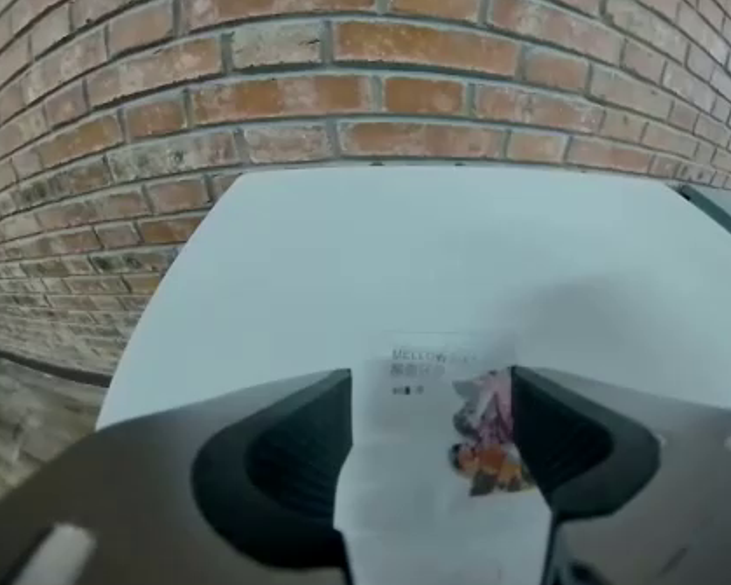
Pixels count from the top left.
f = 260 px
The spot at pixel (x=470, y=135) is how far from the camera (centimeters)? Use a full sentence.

In camera coordinates, the spot at pixel (x=470, y=135) has a depth of 29 centimeters.

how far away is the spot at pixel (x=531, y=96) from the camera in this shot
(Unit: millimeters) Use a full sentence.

Measured from the camera, the spot at pixel (x=531, y=96) is 242 millimeters away.

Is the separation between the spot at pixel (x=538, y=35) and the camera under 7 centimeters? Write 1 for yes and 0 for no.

0

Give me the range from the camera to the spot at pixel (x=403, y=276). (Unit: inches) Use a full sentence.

The camera sees the spot at pixel (x=403, y=276) at a depth of 7 inches.

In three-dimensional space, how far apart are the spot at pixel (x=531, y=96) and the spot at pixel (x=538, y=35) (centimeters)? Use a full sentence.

The real-world distance between the spot at pixel (x=531, y=96) and the spot at pixel (x=538, y=35) is approximately 8 centimeters.

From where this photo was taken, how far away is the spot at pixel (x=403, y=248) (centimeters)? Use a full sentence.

The estimated depth of the spot at pixel (x=403, y=248) from the camera is 21 centimeters.

